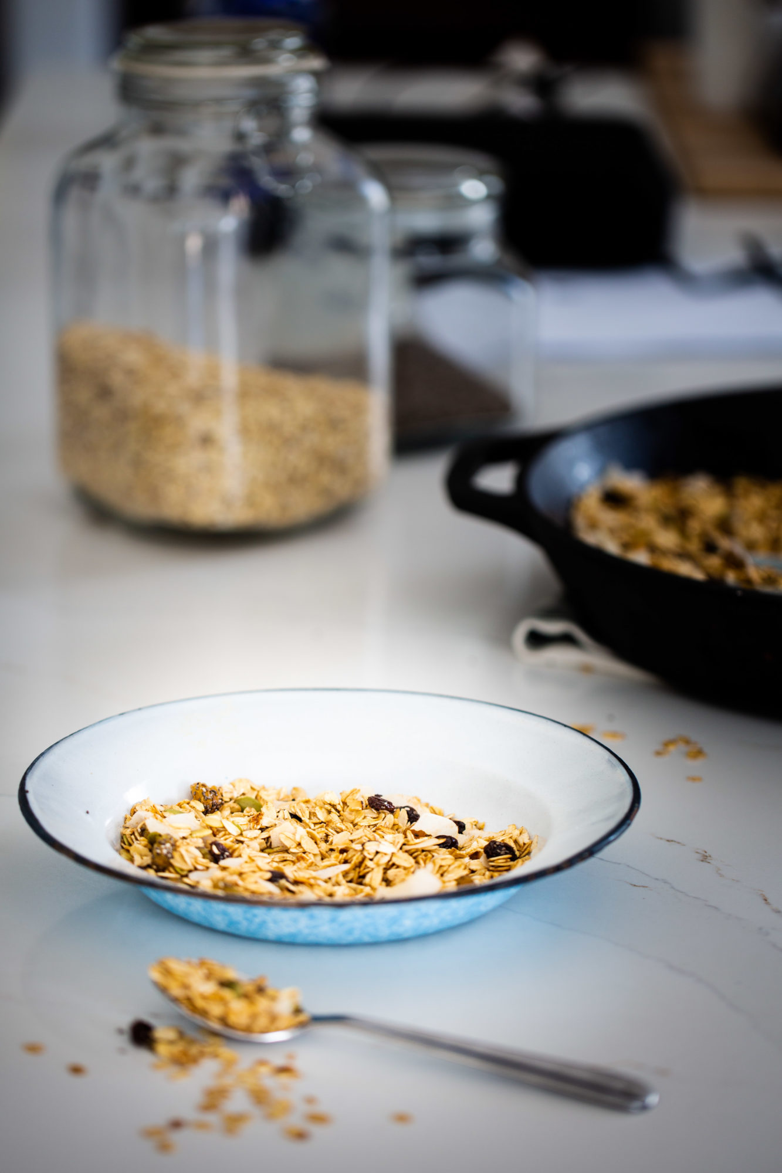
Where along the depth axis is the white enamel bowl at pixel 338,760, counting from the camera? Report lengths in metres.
0.779

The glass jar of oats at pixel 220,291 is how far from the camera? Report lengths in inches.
42.0

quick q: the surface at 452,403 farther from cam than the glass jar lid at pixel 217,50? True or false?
True

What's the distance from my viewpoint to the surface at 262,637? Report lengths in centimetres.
98.4

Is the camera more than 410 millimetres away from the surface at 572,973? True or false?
True

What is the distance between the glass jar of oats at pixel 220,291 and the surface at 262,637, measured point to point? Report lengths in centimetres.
19.3

